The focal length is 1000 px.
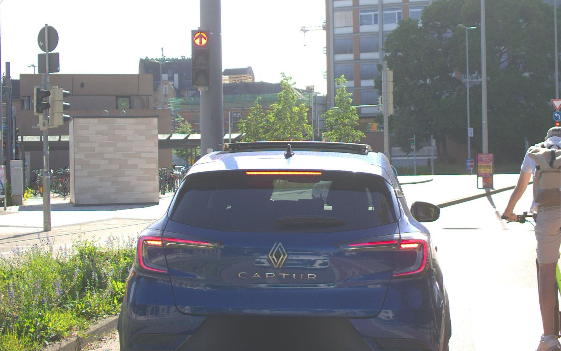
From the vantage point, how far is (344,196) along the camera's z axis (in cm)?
522

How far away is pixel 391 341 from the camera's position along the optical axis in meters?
4.90

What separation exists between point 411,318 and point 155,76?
66542 mm

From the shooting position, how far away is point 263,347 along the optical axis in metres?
5.13

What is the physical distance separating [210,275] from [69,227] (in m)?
18.6

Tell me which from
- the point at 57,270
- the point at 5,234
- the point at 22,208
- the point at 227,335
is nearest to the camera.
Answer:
the point at 227,335

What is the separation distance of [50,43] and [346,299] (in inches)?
739

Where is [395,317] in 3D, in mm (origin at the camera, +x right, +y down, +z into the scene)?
(573, 708, 4905)

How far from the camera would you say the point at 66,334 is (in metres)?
7.66

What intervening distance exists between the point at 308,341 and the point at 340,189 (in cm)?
79

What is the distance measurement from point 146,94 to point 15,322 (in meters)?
62.9

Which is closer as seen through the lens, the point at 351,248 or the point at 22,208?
the point at 351,248

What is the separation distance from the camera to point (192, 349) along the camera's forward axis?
4926mm

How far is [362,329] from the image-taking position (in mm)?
4894

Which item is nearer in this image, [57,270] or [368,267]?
[368,267]

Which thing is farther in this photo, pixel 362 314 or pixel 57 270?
pixel 57 270

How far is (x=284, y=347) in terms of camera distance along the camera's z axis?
200 inches

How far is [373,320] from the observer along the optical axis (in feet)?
16.1

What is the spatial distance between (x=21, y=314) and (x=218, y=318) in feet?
13.4

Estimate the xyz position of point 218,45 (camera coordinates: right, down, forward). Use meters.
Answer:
(-0.85, -1.79, 14.25)

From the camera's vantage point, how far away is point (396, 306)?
16.2 feet

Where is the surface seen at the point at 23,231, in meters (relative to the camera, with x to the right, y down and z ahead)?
(-5.51, 1.28, 21.60)

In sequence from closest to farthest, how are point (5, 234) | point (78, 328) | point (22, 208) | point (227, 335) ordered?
1. point (227, 335)
2. point (78, 328)
3. point (5, 234)
4. point (22, 208)
